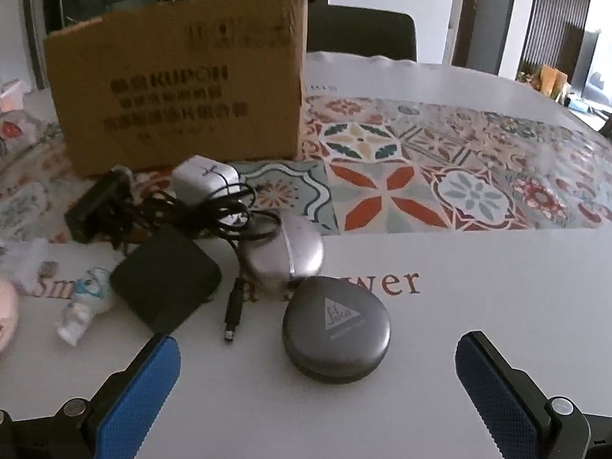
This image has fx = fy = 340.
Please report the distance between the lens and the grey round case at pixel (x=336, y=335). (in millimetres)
Maybe 148mm.
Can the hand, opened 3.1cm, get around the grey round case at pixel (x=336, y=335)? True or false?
false
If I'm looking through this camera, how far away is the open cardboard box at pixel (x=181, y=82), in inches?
It's about 8.8in away.
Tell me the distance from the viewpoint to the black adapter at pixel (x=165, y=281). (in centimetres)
The camera is 16.1cm from the black adapter at pixel (x=165, y=281).
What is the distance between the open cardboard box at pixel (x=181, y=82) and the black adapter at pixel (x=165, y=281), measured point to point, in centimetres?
Best guess: 15.8cm.
